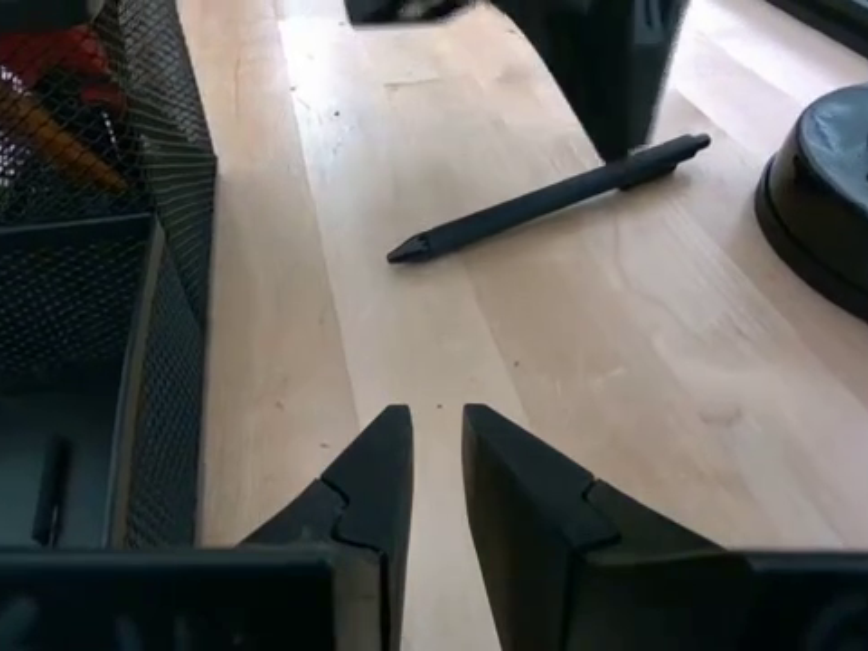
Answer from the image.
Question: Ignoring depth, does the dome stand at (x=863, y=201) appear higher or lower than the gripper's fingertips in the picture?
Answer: higher

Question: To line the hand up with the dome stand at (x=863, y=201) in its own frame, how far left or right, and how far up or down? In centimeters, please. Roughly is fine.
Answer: 14 cm to the right, 3 cm up

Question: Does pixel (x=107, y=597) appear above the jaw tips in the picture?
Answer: no

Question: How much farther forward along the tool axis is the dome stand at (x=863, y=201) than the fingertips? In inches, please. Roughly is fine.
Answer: approximately 3 in

